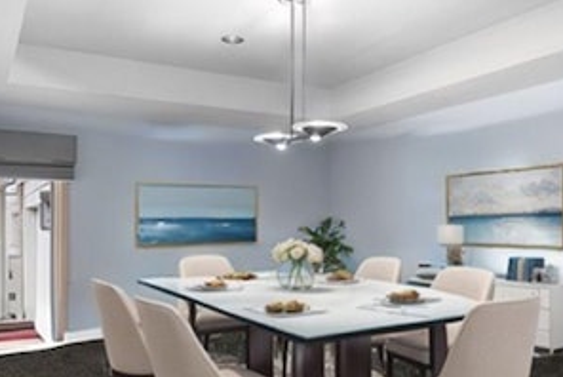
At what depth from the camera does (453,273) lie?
10.8 ft

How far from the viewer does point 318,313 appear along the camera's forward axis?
2.30 meters

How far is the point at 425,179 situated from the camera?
594 centimetres

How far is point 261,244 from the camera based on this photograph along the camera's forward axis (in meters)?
6.79

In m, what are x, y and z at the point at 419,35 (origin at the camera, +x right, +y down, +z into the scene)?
(1.11, -1.20, 4.37)

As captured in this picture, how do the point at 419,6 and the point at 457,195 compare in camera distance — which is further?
the point at 457,195

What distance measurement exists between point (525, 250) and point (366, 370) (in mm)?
2914

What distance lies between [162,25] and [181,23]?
6.3 inches

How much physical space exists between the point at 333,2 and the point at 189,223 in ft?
11.0

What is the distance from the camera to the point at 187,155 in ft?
21.1

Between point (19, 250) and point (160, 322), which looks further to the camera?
point (19, 250)

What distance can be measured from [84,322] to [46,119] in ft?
6.68

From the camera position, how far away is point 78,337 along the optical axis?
564 cm

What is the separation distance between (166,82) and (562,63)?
347 centimetres

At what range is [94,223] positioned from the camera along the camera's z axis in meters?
5.90

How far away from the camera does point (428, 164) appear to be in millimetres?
5913

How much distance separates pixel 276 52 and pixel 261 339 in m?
2.70

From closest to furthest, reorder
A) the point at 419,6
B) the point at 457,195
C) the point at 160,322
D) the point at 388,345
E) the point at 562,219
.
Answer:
the point at 160,322, the point at 388,345, the point at 419,6, the point at 562,219, the point at 457,195

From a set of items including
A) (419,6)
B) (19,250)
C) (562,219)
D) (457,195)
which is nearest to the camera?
(419,6)

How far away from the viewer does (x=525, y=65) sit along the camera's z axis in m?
4.00

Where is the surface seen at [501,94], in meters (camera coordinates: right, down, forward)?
(2.03, -0.86, 4.93)

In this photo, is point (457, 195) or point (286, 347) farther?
point (457, 195)

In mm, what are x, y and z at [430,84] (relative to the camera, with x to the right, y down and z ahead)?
(1319, -897, 4760)
